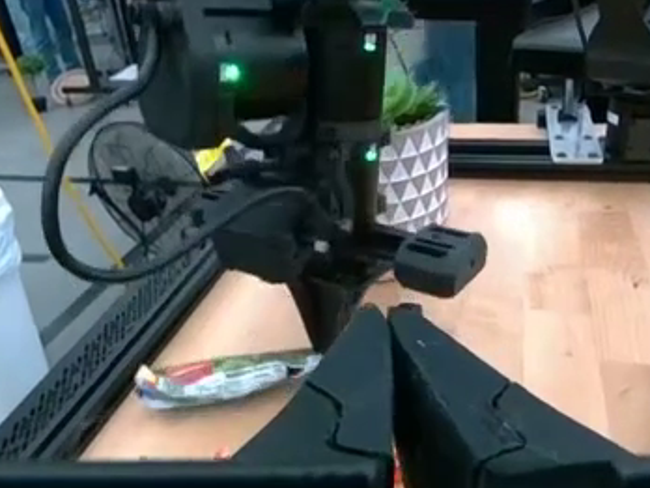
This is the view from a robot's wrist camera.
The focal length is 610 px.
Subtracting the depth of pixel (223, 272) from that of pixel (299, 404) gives -46.1 centimeters.
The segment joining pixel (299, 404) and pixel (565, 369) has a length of 36.0 centimeters.
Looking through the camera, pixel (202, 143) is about 26.2 centimeters away.
